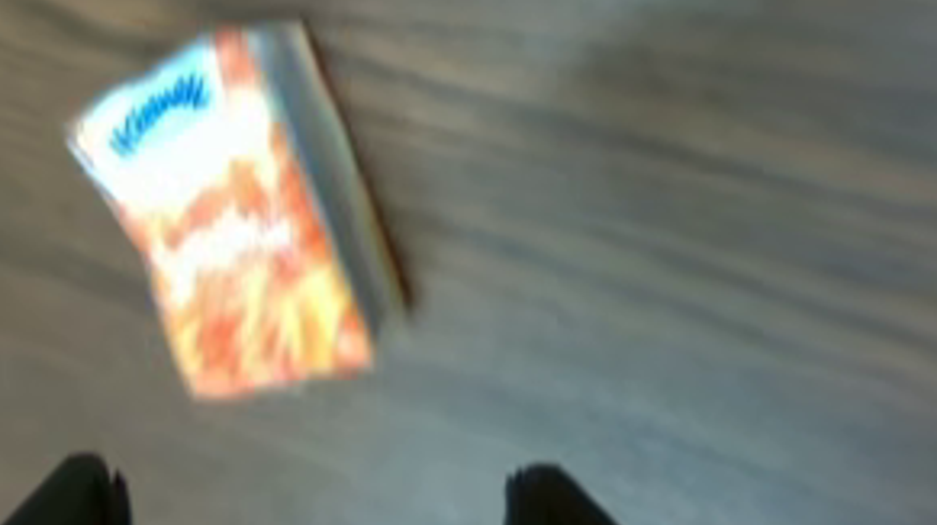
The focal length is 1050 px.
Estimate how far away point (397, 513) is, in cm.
25.5
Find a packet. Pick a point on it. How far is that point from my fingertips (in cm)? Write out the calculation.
Where the fingertips would meet: at (339, 514), depth ≈ 9.5 cm
Packet: at (210, 146), depth ≈ 21.7 cm
Forward = object depth - fingertip depth = 21.7 - 9.5 = 12.2 cm
Right of the fingertips ≈ -2.7 cm
Down from the fingertips ≈ -3.1 cm
Total distance = √(forward² + right² + down²) = √(12.2² + (-2.7)² + (-3.1)²) = 12.9 cm
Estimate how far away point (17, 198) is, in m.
0.28
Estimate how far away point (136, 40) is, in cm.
25.4
